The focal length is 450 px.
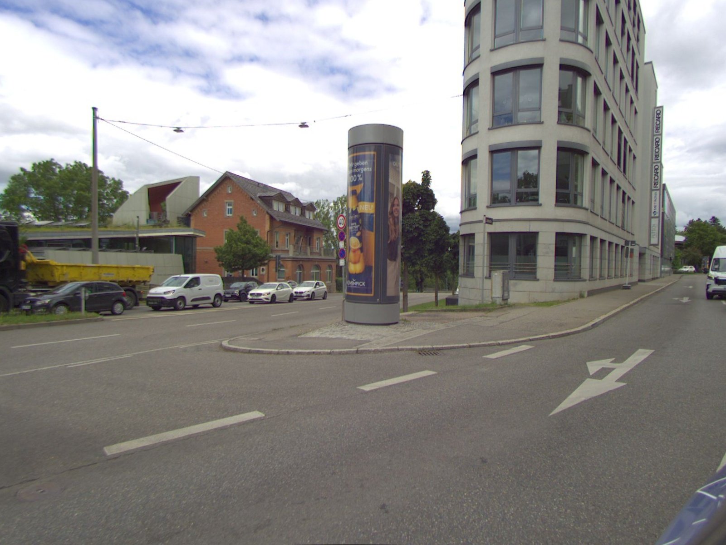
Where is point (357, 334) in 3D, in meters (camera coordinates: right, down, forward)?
(-0.13, 1.36, 10.20)

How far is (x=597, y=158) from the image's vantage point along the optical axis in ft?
74.8

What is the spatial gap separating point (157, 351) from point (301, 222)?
4402 cm

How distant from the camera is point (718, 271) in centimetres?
2256

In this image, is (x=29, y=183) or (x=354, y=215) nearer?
(x=354, y=215)

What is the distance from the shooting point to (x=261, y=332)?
14.3m

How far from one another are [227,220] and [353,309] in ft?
142

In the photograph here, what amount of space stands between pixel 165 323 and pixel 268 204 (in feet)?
116

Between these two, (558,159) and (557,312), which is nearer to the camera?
(557,312)

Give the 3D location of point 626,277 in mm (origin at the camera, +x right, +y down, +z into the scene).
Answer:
(17652, 300, 30756)

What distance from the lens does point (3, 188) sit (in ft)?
181

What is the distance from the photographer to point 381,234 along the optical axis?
11.1m

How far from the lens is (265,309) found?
24.1 m

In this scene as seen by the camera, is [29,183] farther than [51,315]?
Yes

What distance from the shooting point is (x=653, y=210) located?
4660 centimetres

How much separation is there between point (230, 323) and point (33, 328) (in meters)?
6.18

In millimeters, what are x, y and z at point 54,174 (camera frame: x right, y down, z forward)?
(-40066, -12269, 57022)

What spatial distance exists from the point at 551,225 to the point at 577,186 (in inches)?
90.0

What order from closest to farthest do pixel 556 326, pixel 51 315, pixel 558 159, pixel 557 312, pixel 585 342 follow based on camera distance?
pixel 585 342
pixel 556 326
pixel 557 312
pixel 51 315
pixel 558 159

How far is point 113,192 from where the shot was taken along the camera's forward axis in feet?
211

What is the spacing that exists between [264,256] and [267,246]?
100 cm

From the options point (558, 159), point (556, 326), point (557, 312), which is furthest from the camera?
point (558, 159)

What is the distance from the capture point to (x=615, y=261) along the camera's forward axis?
1071 inches
